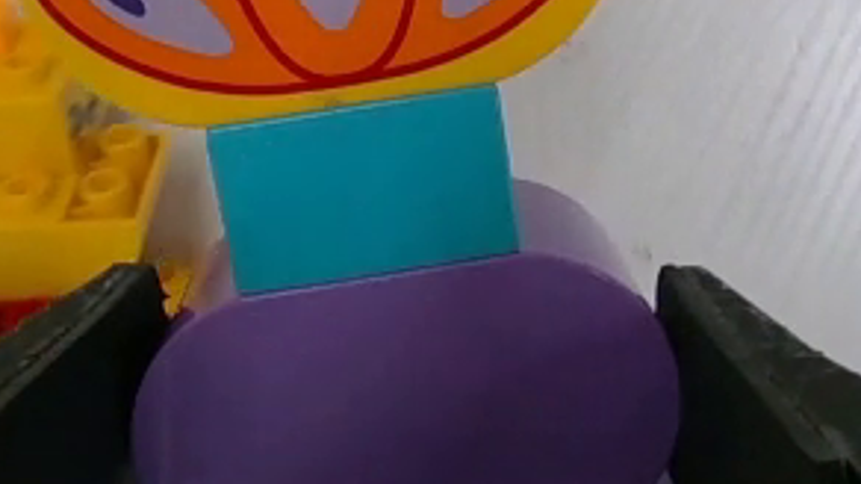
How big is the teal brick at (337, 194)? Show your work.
True size ~ 3.1 cm
Edges: (221, 213), (509, 167)
Apparent size = sqrt((509 - 221)**2 + (213 - 167)**2) = 292 px
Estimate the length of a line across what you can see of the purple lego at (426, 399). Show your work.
True size ~ 6.1 cm
Edges: (139, 482), (661, 333)
Apparent size = sqrt((661 - 139)**2 + (482 - 333)**2) = 543 px
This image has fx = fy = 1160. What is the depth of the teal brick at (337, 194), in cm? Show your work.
Distance = focal length * true size / apparent size = 1160 * 3.1 / 292 = 12.3 cm
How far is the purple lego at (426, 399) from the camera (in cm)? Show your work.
Distance = focal length * true size / apparent size = 1160 * 6.1 / 543 = 13.0 cm
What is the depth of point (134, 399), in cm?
13.2
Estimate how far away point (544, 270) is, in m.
0.125
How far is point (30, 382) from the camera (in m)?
0.103
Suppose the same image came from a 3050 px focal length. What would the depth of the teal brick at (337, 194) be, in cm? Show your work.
Distance = focal length * true size / apparent size = 3050 * 3.1 / 292 = 32.4 cm
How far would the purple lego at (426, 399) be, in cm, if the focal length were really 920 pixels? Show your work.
Distance = focal length * true size / apparent size = 920 * 6.1 / 543 = 10.3 cm
